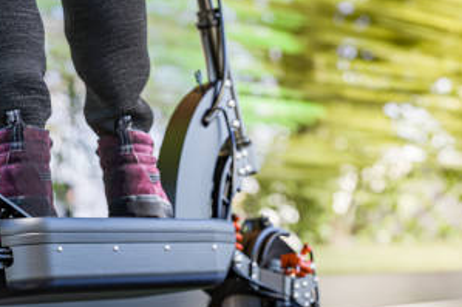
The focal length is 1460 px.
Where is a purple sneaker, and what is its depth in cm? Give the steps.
Location: (22, 165)
Opposite edges: (8, 111), (36, 215)
Apparent span = sqrt((36 - 8)**2 + (215 - 111)**2) = 108 px
Physical span ~ 14.7 cm
Depth = focal length * physical span / apparent span = 1460 * 14.7 / 108 = 198.7 cm
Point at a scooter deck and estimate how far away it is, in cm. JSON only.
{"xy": [108, 258], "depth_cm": 202.0}
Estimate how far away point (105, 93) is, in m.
2.16
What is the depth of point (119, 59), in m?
2.13
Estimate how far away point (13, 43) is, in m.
1.94
